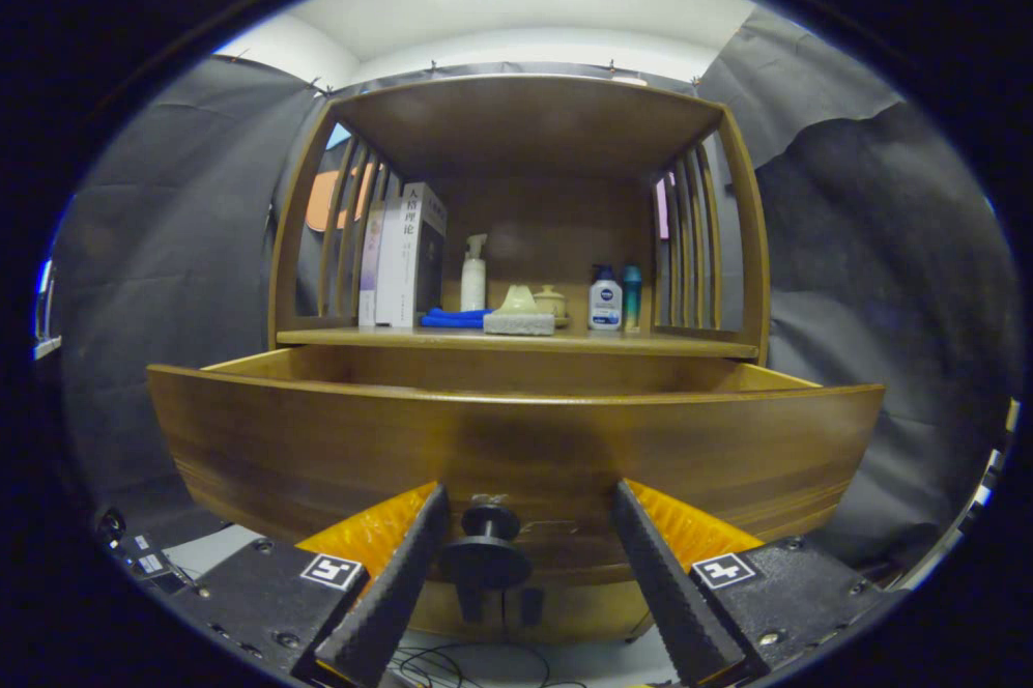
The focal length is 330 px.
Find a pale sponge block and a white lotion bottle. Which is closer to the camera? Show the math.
Pale sponge block: pixel (532, 324), depth ≈ 32.6 cm
White lotion bottle: pixel (471, 270), depth ≈ 57.6 cm
Compare the depths: 32.6 < 57.6
Closer: pale sponge block
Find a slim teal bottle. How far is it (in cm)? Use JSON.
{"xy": [633, 270], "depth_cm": 60.3}
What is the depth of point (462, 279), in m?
0.58
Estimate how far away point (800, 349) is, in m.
0.70
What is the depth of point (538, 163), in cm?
54.0
